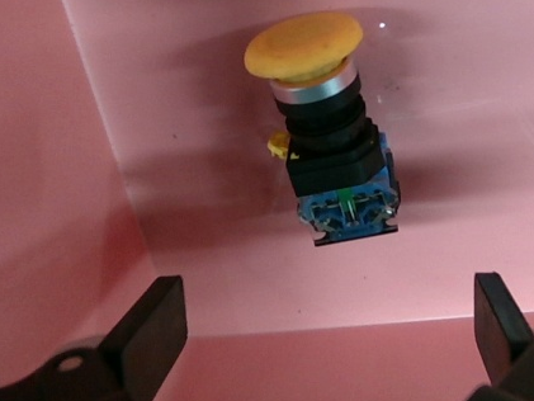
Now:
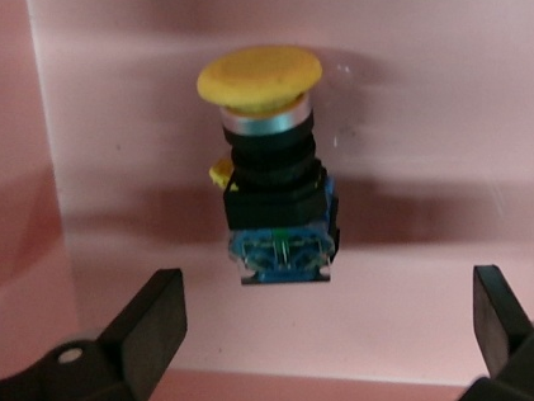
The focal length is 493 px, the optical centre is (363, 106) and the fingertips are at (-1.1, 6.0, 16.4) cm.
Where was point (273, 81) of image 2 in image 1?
[319, 48]
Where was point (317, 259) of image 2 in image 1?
[383, 212]
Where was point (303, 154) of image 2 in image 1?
[356, 114]
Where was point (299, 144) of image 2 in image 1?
[350, 105]
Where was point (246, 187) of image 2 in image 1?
[306, 154]
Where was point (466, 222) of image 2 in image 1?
[520, 159]
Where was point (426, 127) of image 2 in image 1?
[469, 71]
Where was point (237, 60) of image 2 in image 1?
[280, 32]
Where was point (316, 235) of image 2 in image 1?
[379, 190]
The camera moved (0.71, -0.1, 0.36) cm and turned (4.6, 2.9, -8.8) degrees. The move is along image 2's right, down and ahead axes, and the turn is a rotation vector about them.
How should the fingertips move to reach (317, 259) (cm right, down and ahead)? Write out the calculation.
In image 1: (383, 212)
Lens distortion: small
Corrected for the turn = (383, 212) rotated by (-4.6, -2.9, 8.8) degrees = (338, 254)
Parallax in x = 338 - 317 = 21 px
Pixels from centre = 338 - 363 = -25 px
Depth = (focal length * move right - pixels from centre * move ahead) / parallax = (493 * 0.71 - (-25) * 0.36) / 21 = (350.03 - (-9)) / 21 = 359.03 / 21 = 17.1 cm
Right of the camera = (x - centre x) * depth / focal length = (317 - 363) * 17.1 / 493 = -1.6 cm
Down from the camera = (y - centre y) * depth / focal length = (259 - 106) * 17.1 / 493 = 5.3 cm
From the fingertips = (right, down, depth) - fingertips = (-1.6, 5.3, 17.1) - (-1.1, 6.0, 16.4) = (-0.5, -0.7, 0.7) cm
If I closed now, would that point be between the fingertips? maybe
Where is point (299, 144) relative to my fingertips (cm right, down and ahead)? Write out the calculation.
In image 1: (350, 105)
Lens distortion: small
Corrected for the turn = (350, 105) rotated by (-4.6, -2.9, 8.8) degrees = (322, 141)
Parallax in x = 322 - 299 = 23 px
Pixels from centre = 322 - 363 = -41 px
Depth = (focal length * move right - pixels from centre * move ahead) / parallax = (493 * 0.71 - (-41) * 0.36) / 23 = (350.03 - (-14.76)) / 23 = 364.79 / 23 = 15.9 cm
Right of the camera = (x - centre x) * depth / focal length = (299 - 363) * 15.9 / 493 = -2.1 cm
Down from the camera = (y - centre y) * depth / focal length = (144 - 106) * 15.9 / 493 = 1.2 cm
From the fingertips = (right, down, depth) - fingertips = (-2.1, 1.2, 15.9) - (-1.1, 6.0, 16.4) = (-1.0, -4.8, -0.5) cm
If I closed now, would that point be between the fingertips? no
